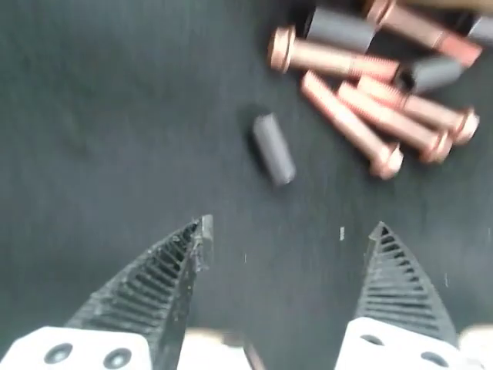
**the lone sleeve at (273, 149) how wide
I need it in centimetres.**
1.5 cm.

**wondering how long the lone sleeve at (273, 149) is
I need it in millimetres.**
41 mm.

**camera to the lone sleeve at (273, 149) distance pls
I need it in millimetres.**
190 mm.

